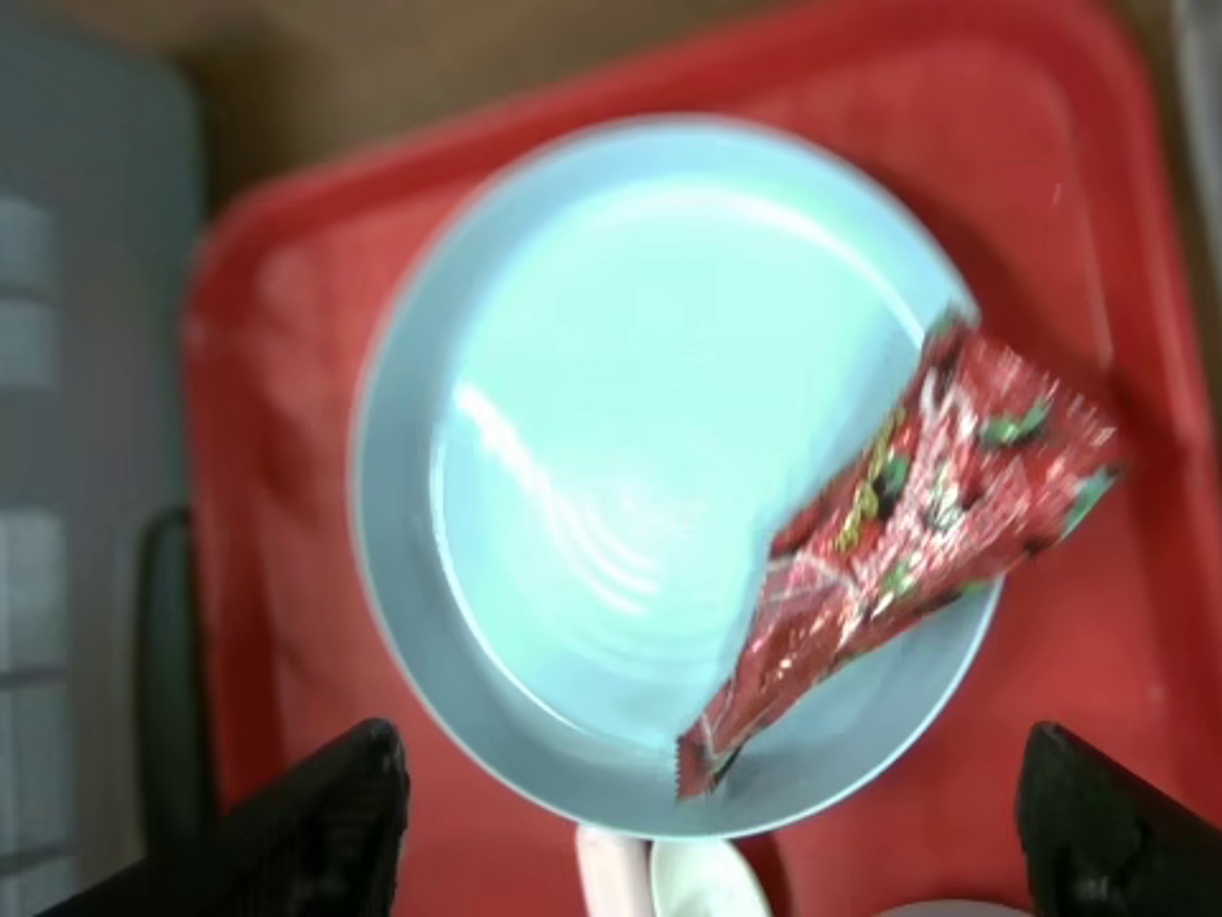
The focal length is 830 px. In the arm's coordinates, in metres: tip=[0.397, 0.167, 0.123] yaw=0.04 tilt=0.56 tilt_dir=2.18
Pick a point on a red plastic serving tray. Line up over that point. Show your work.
Red plastic serving tray: pixel (976, 98)
Where the gripper would land: (853, 624)
Error right in the picture ≈ 0.028 m
Error up in the picture ≈ 0.130 m
Picture right, in the arm's axes = (cos(yaw), sin(yaw)) = (cos(0.04), sin(0.04)) = (0.999, 0.040)
Picture up, in the arm's axes = (-sin(yaw), cos(yaw)) = (-0.040, 0.999)
Move = error right × picture right + error up × picture up = 0.028 × (0.999, 0.040) + 0.130 × (-0.040, 0.999) = (0.023, 0.131) m
New position = tip + move = (0.397, 0.167) + (0.023, 0.131) = (0.420, 0.298) m
Distance to move = √(0.023² + 0.131²) = 0.133 m
Lined up already (within 0.02 m)? 0.133 ≥ 0.02, so no
